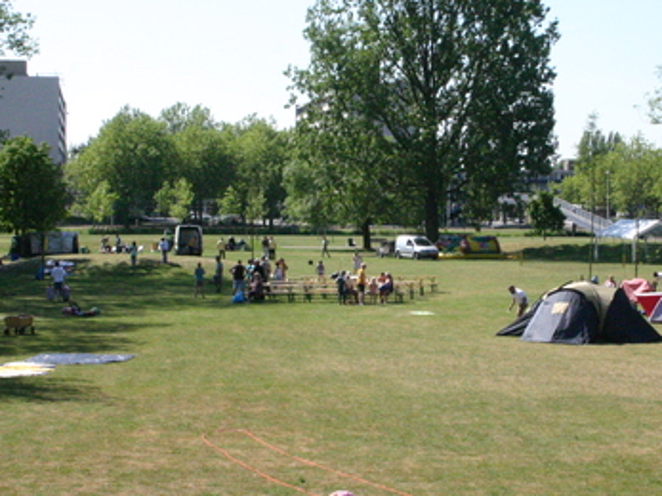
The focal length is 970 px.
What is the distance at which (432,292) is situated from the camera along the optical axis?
3894 centimetres

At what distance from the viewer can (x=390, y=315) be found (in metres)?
30.8

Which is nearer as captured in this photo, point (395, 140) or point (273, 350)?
point (273, 350)

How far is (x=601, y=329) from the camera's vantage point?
24575mm

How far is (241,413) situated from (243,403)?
772 mm

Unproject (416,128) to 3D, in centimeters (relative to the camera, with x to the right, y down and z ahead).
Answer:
(577, -800, 6446)

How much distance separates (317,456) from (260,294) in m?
22.8

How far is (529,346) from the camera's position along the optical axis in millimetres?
23908

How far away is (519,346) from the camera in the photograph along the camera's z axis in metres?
23.8

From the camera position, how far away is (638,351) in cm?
2297

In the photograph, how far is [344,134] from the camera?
65366 millimetres

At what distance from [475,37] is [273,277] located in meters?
30.0

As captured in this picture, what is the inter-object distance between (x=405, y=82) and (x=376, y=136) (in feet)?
14.9

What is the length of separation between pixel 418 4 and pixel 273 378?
49900 mm

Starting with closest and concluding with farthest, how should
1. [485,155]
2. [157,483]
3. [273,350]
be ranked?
1. [157,483]
2. [273,350]
3. [485,155]

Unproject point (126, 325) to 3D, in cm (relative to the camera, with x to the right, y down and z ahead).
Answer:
(-574, 217, 2804)

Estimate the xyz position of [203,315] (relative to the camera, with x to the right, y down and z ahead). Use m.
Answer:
(-3.95, 2.10, 30.67)

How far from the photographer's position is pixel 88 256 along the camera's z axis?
6497 cm

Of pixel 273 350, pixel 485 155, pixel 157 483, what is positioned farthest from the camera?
pixel 485 155

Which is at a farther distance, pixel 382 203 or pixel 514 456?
pixel 382 203

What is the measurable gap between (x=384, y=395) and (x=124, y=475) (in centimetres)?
631

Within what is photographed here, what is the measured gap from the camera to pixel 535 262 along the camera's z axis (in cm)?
6178

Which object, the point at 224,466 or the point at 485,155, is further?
the point at 485,155
